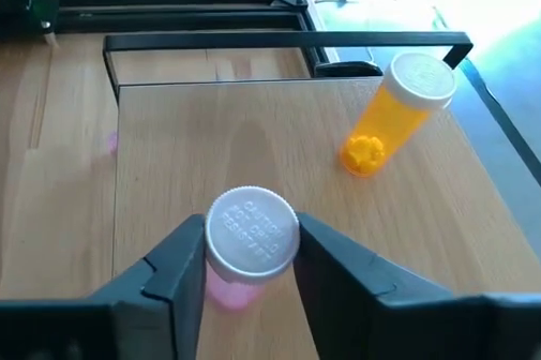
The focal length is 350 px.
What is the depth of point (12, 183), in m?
0.322
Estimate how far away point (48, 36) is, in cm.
41.0
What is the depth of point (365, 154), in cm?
16.9
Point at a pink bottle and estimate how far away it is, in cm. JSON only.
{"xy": [252, 222], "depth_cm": 9.8}
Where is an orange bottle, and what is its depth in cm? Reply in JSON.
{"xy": [417, 90], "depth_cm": 12.9}
